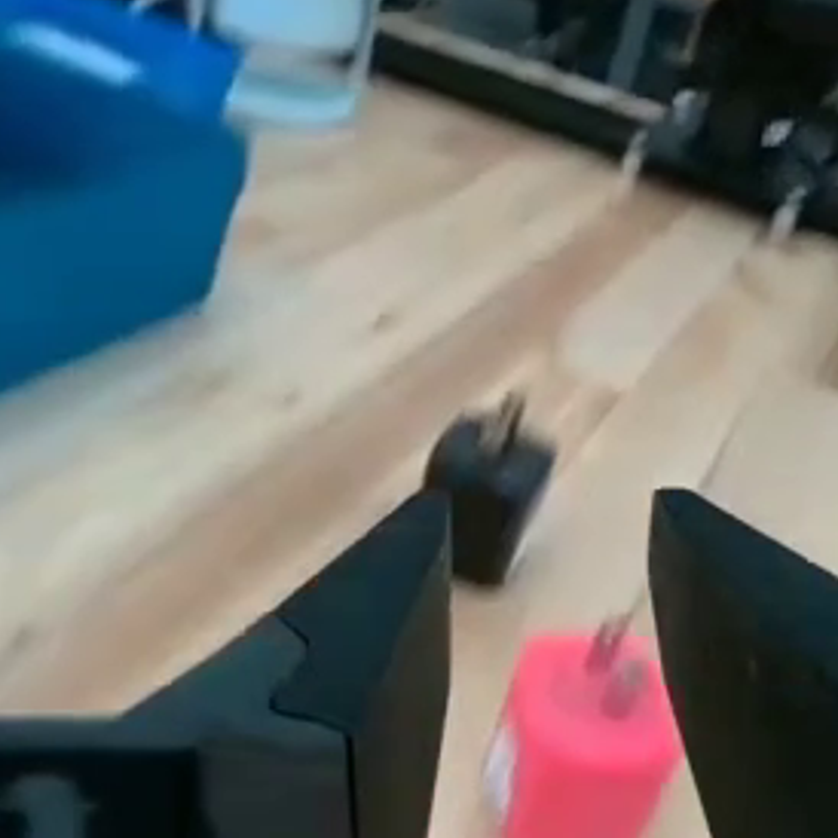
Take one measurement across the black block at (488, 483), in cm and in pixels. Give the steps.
Actual size ≈ 3.6 cm
Opposite edges: (429, 456), (538, 506)
Size in the image = √((538 − 429)² + (506 − 456)²) = 120 px
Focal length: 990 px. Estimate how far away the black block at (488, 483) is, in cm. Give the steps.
Depth = focal length × actual size / size in the image = 990 × 3.6 / 120 = 29.7 cm
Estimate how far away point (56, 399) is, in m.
0.334
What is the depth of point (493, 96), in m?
0.744
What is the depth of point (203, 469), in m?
0.323
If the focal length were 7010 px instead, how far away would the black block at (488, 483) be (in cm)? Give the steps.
Depth = focal length × actual size / size in the image = 7010 × 3.6 / 120 = 210.3 cm
